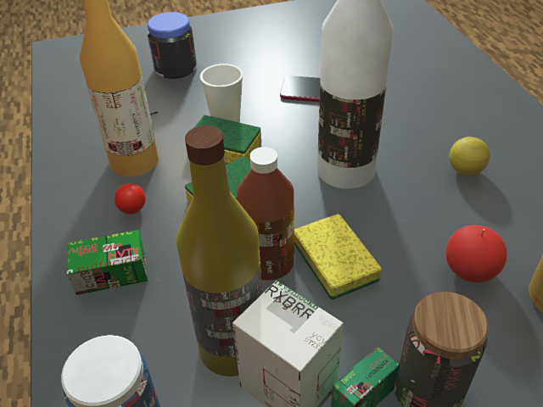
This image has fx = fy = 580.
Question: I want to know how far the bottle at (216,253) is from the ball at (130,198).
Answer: 33.1 centimetres

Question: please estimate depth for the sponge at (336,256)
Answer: 72.7 centimetres

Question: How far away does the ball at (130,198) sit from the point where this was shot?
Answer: 79.8 centimetres

